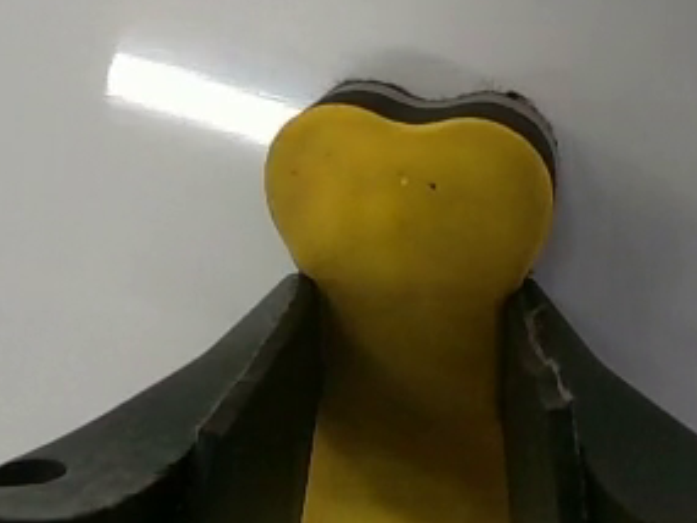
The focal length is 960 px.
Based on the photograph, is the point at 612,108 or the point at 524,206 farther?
the point at 612,108

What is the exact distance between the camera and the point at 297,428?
0.131 metres

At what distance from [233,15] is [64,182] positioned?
4.6 centimetres

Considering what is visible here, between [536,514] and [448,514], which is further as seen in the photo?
[448,514]

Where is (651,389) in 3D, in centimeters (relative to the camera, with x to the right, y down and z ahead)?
(6.0, 2.5, 18.5)

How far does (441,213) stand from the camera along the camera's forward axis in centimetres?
13.0

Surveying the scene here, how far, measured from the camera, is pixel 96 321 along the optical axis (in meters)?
0.191

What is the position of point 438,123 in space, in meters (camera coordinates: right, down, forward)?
(0.012, -0.019, 0.127)

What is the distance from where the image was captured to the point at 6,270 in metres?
0.192

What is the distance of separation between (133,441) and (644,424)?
47mm

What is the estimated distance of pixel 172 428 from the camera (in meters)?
0.093

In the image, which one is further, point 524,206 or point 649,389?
point 649,389

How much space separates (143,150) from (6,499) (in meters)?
0.114

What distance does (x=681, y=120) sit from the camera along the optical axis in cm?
16.5

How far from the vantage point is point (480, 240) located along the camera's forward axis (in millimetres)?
130

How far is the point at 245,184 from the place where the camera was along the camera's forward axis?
17.6 centimetres

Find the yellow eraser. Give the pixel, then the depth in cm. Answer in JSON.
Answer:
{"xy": [407, 194], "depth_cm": 13.0}
